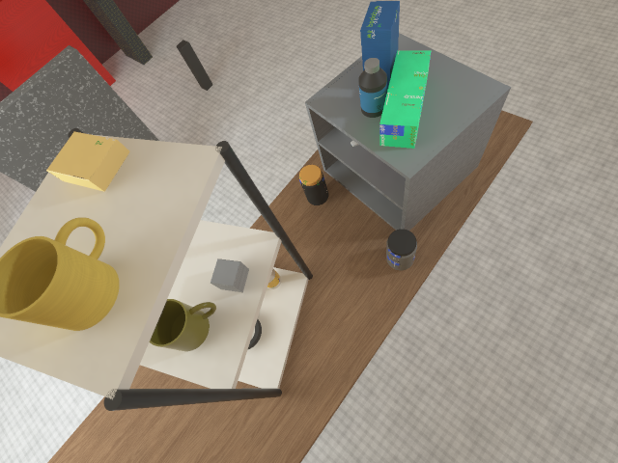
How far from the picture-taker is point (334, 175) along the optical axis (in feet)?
3.51

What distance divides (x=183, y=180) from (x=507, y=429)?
58.12 inches

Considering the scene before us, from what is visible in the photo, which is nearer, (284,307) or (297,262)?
(297,262)

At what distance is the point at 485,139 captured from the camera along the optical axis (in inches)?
33.83

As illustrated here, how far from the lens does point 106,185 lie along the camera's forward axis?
0.45 metres

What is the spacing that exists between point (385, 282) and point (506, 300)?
33.89 inches

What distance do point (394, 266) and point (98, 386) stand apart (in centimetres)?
71.0

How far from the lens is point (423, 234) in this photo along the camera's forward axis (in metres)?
0.94

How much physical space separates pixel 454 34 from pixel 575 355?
195.6 cm

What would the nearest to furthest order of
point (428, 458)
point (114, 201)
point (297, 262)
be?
point (114, 201), point (297, 262), point (428, 458)

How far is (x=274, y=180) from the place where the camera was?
1967mm

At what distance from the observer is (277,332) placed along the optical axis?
2.921ft

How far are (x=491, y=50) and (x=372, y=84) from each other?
185.4 centimetres

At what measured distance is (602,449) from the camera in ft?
3.90

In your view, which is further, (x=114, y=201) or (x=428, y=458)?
(x=428, y=458)

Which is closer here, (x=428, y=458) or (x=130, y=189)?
(x=130, y=189)

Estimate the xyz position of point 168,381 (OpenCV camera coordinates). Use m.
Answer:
(-0.382, 0.408, 0.912)

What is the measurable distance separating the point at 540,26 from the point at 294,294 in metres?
2.32

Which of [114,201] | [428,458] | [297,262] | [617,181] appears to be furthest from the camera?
[617,181]

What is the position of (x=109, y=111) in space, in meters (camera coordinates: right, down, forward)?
(-0.910, -0.548, 1.532)

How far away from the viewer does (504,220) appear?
159.8 cm

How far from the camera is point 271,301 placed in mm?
929

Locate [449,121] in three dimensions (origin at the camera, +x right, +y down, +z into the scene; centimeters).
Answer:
(30.4, -23.9, 72.7)
